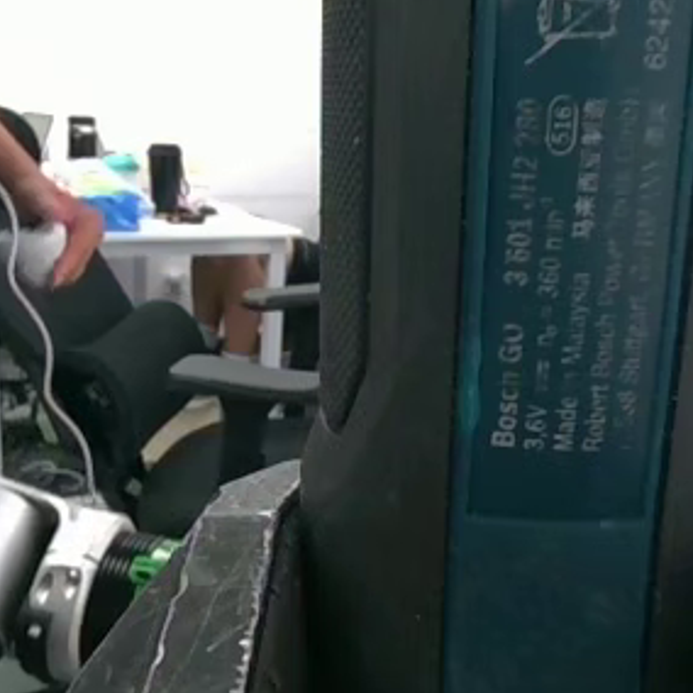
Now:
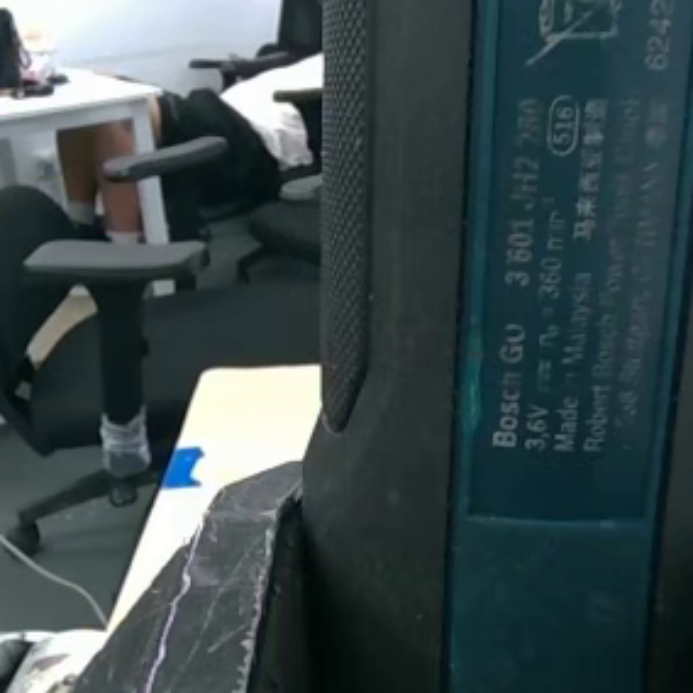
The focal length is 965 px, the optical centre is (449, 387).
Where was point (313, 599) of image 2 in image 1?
on the gripper
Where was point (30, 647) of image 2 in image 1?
hidden
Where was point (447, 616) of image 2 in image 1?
on the gripper
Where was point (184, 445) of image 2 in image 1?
hidden
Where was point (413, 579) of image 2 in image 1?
on the gripper
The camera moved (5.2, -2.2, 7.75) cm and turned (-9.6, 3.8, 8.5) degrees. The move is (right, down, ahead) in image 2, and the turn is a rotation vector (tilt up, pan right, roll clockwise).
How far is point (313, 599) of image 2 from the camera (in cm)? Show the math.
Same point in image 1: it moves with the camera, so can't triangulate
Depth ≈ 7.8 cm
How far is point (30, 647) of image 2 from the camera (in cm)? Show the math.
Same point in image 1: hidden, so can't triangulate
Depth ≈ 25.6 cm
